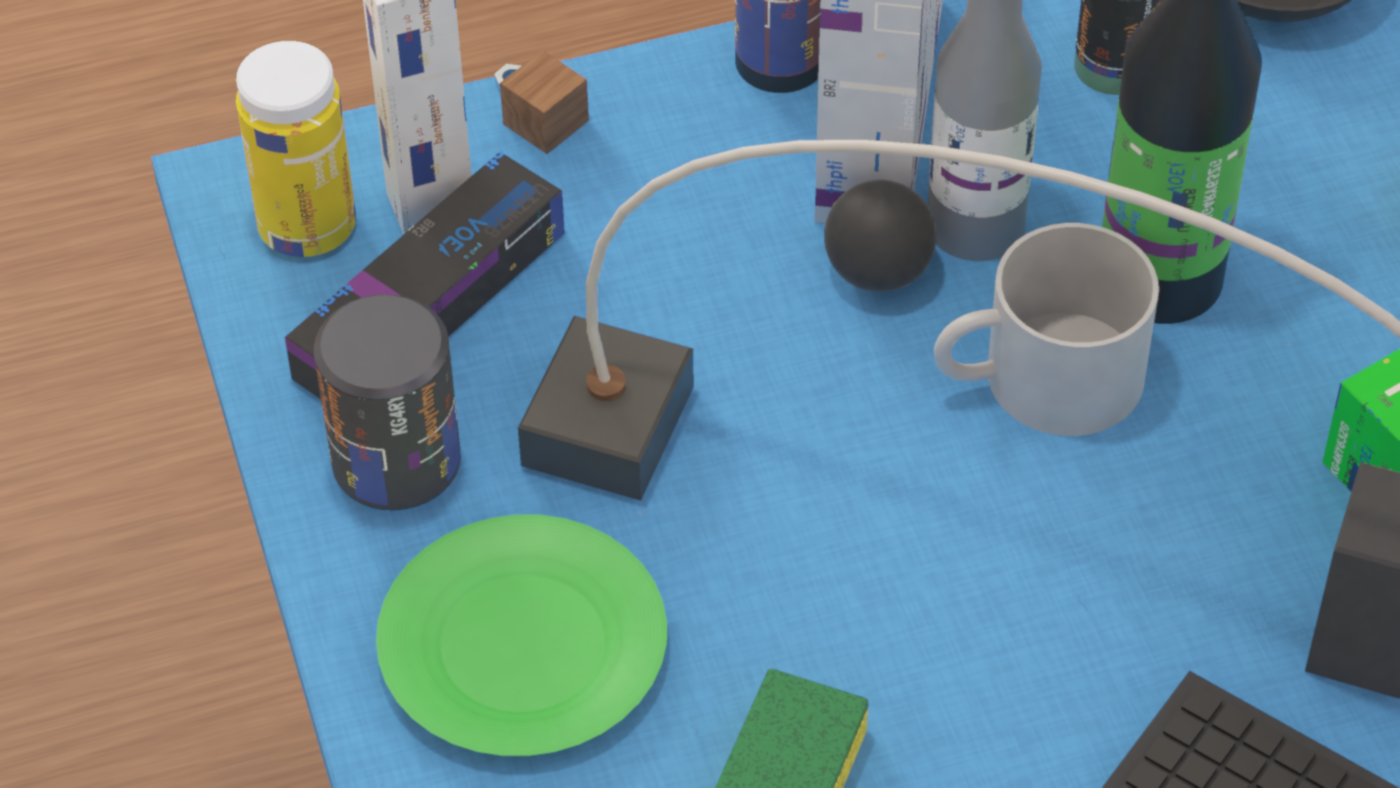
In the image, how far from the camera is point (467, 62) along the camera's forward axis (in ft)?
10.53

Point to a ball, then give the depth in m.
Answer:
[880,236], 1.945 m

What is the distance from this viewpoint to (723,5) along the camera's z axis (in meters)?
3.25

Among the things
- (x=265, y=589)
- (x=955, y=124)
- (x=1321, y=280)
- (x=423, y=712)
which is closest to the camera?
(x=1321, y=280)

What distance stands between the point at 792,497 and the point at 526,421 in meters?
0.16

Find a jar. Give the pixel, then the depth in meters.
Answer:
(295,149), 1.934 meters

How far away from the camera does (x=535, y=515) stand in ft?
6.16

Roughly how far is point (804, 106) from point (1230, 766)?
1.768 feet

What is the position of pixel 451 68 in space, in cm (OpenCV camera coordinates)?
(-14.3, -18.8, 193.0)

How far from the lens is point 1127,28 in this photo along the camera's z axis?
2.05m

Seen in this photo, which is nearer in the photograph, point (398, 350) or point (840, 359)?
point (398, 350)

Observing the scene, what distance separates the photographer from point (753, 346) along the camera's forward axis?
1.97 meters

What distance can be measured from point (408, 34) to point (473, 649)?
0.35 metres

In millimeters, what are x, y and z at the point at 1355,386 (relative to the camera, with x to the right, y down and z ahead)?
(363, -4, 1853)

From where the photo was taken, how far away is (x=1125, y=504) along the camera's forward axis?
189.7cm

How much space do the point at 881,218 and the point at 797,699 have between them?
316mm

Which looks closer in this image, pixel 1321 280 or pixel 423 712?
pixel 1321 280

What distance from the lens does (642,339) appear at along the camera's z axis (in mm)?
1923

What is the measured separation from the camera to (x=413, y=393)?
1818mm
